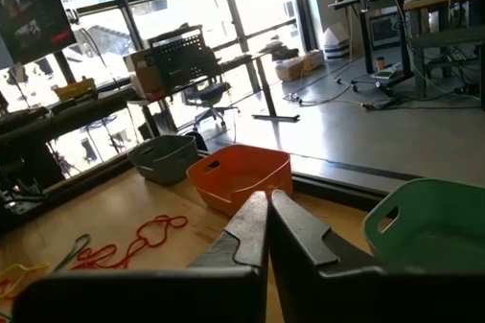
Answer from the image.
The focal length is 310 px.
[request] Were the photo reflected across its horizontal midline, where would the green basket at [464, 228] end up, left or right?
A: right
B: left
[reply] A: right
[request] In a right-to-left scan of the image, is the green basket at [464, 228] met after or before the midpoint?
A: after
B: before
[reply] B: before
